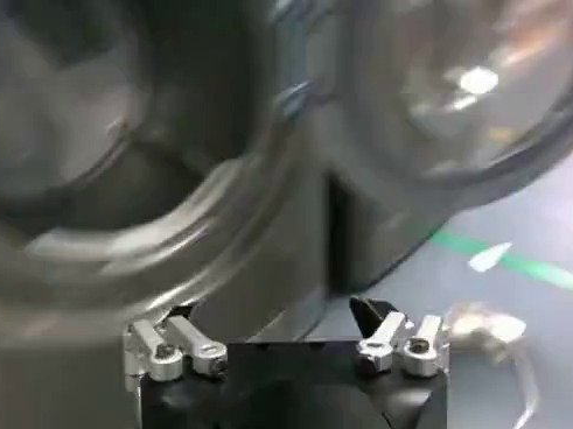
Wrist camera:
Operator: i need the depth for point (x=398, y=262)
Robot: Maybe 1.072 metres.
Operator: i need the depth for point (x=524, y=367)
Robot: Maybe 0.750 metres.
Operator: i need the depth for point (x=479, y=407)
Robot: Maybe 0.683 metres.
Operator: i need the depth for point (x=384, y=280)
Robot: Maybe 1.026 metres.
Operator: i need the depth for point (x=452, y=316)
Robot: Maybe 0.886 metres.
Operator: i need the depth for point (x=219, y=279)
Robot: Maybe 0.610 metres.
